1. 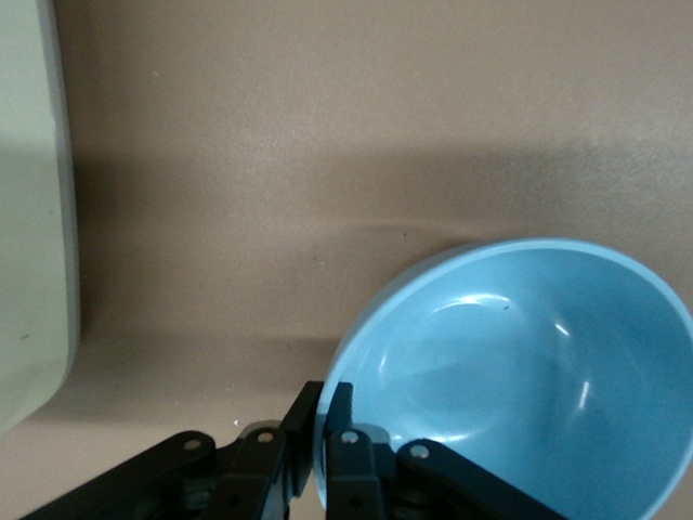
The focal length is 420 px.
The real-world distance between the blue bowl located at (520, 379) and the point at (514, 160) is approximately 0.09 metres.
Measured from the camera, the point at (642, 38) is 0.16 metres away.
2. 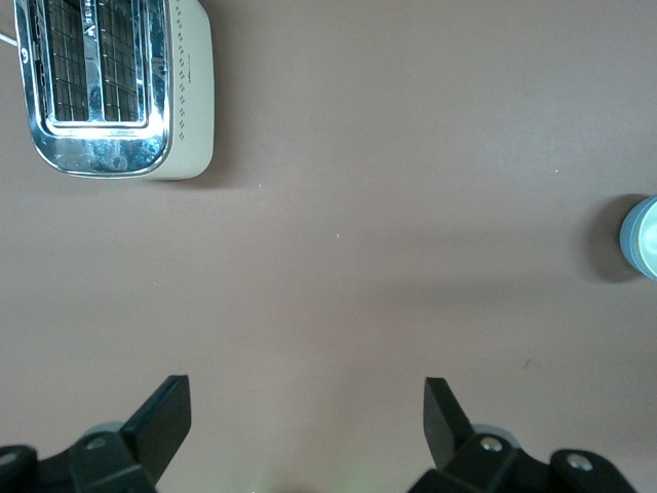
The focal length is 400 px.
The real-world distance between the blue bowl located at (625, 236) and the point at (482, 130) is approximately 0.25 metres.
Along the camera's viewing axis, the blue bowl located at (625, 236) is 0.57 metres out.
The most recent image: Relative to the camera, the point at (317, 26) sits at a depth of 0.56 metres.
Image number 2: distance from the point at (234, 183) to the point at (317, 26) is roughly 0.25 metres
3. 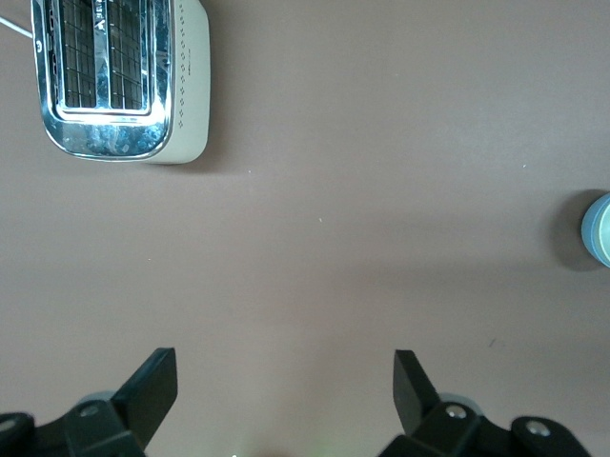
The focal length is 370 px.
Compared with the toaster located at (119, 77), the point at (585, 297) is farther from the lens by 0.20 metres.
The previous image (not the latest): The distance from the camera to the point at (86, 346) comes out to 0.64 metres.
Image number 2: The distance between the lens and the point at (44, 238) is 0.61 metres.
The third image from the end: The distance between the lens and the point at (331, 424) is 0.13 metres.
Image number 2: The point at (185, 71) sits 0.45 metres from the camera.
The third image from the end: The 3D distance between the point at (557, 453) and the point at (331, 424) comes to 0.10 metres.
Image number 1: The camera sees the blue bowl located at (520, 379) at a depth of 0.18 metres.
